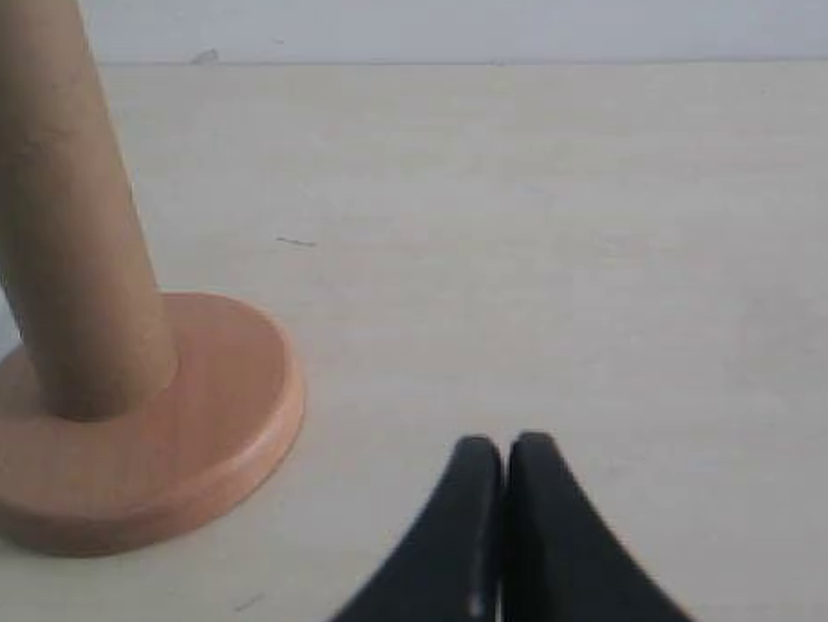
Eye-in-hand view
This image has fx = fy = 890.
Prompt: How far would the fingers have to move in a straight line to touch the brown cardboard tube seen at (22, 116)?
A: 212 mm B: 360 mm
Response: A

